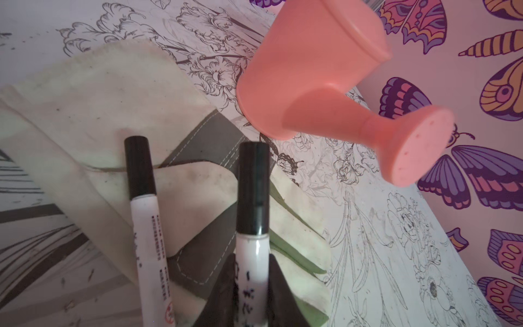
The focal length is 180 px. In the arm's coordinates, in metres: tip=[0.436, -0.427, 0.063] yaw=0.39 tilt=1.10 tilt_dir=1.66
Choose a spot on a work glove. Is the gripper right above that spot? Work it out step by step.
Work glove: at (93, 93)
Going straight down, the gripper lands at: (249, 266)
Gap right in the picture ≈ -0.103 m
Gap up in the picture ≈ 0.099 m
Picture right, in the arm's axes = (cos(yaw), sin(yaw)) = (cos(0.39), sin(0.39)) = (0.925, 0.380)
Picture up, in the arm's axes = (-sin(yaw), cos(yaw)) = (-0.380, 0.925)
Move = gap right × picture right + gap up × picture up = -0.103 × (0.925, 0.380) + 0.099 × (-0.380, 0.925) = (-0.133, 0.052) m
Target = tip + move = (0.436, -0.427) + (-0.133, 0.052) = (0.303, -0.375) m
Length of the move = √((-0.133)² + 0.052²) = 0.143 m
Lined up (within 0.02 m)? 0.143 ≥ 0.02, so no
